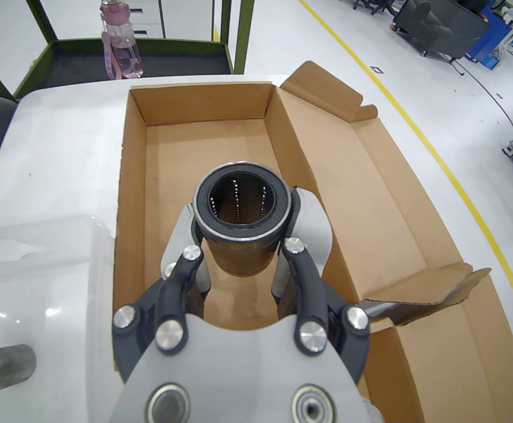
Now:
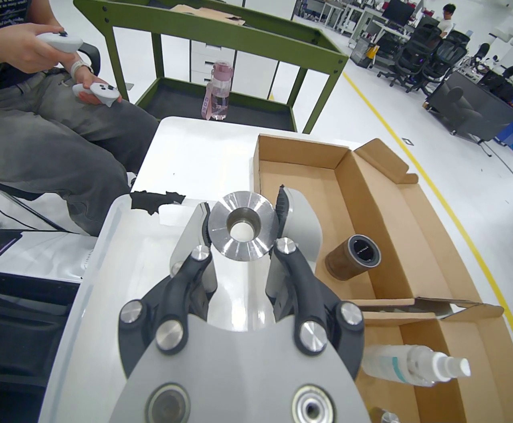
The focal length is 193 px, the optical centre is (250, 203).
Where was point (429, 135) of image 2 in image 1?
[399, 59]
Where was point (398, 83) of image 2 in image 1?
[362, 5]
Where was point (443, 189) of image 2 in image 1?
[417, 117]
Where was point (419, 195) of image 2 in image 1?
[380, 132]
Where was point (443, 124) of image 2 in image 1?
[413, 45]
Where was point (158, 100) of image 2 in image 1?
[55, 71]
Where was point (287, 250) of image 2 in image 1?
moved
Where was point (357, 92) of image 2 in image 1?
[317, 19]
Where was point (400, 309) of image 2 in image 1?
hidden
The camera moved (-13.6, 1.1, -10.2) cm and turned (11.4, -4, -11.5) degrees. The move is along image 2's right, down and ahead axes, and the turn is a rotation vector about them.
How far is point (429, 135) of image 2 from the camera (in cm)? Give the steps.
In image 1: (399, 59)
Lens distortion: too large to triangulate
Estimated depth ≈ 235.3 cm
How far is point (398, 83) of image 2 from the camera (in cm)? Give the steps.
In image 1: (362, 5)
Lens distortion: too large to triangulate
Estimated depth ≈ 360.8 cm
